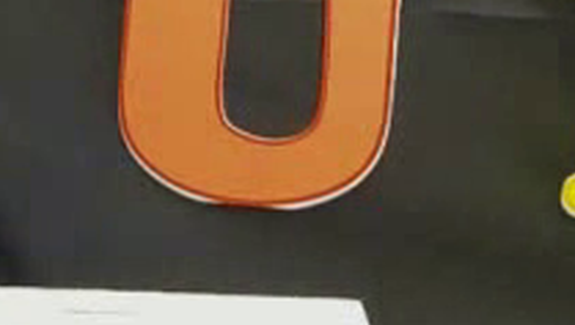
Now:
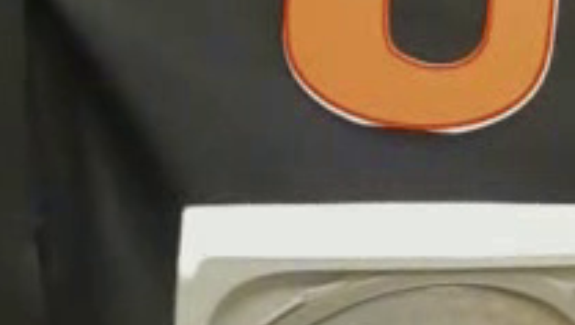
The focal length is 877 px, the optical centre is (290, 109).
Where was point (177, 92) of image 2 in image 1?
[17, 166]
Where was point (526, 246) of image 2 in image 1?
out of view
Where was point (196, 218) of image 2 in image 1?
out of view
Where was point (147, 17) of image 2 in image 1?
out of view
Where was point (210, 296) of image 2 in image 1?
out of view
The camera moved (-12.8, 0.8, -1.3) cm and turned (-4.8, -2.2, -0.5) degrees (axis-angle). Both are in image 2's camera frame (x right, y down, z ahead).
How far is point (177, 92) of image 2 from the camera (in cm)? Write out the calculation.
Match in image 1: (17, 166)
Lens distortion: too large to triangulate
Depth ≈ 88.5 cm
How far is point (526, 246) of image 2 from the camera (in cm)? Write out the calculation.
Match in image 1: out of view, so can't triangulate
Depth ≈ 33.8 cm
